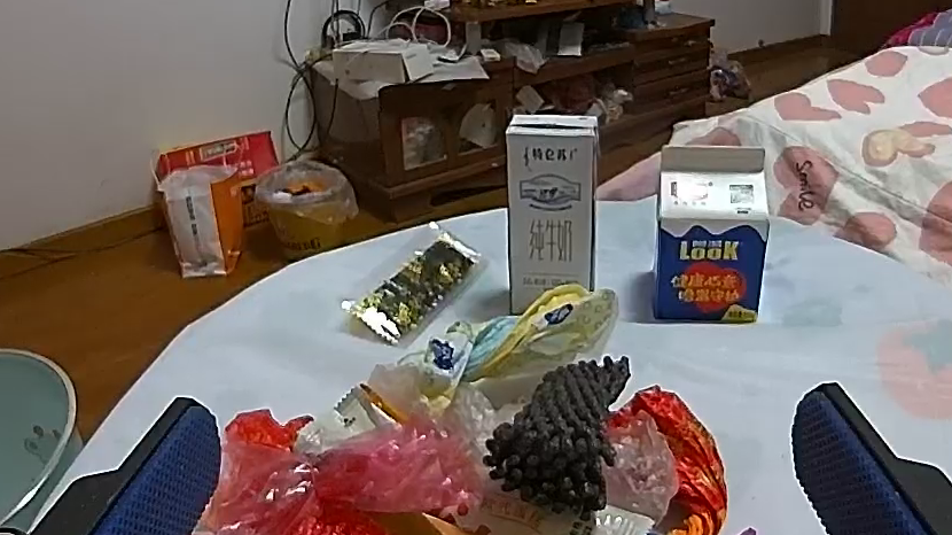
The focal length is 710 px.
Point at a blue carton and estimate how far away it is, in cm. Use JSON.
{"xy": [710, 250], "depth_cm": 44.2}
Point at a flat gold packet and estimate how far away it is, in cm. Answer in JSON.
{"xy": [414, 296], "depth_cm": 47.4}
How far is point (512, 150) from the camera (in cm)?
43.7
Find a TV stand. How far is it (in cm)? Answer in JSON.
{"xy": [509, 90], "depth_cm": 214.5}
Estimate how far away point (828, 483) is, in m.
0.094
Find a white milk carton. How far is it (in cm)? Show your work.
Position in the image: (552, 216)
Opposite edges: (506, 213), (595, 213)
Size in the image = 595 - 506 = 89 px
Actual size ≈ 5.7 cm
Depth = focal length * actual size / size in the image = 710 * 5.7 / 89 = 45.5 cm
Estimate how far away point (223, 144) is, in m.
2.009
